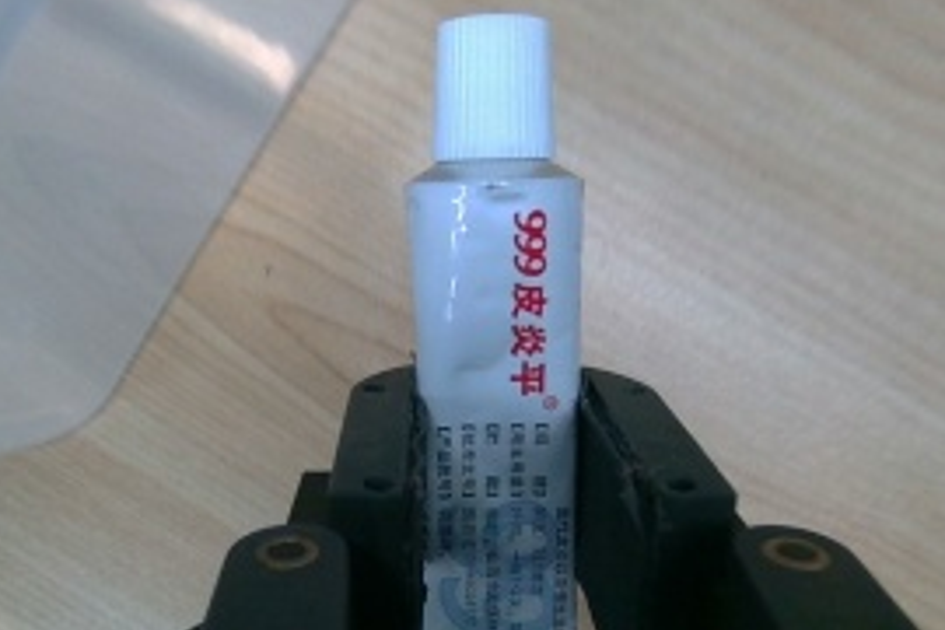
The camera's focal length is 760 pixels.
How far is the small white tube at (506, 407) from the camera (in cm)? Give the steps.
Physical size ≈ 1.9 cm
Edges: (428, 407), (575, 407)
Size in pixels = 575 - 428 = 147 px
Depth = focal length * physical size / size in pixels = 760 * 1.9 / 147 = 9.8 cm
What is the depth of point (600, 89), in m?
0.161
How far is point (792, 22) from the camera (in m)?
0.159
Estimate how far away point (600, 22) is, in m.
0.161
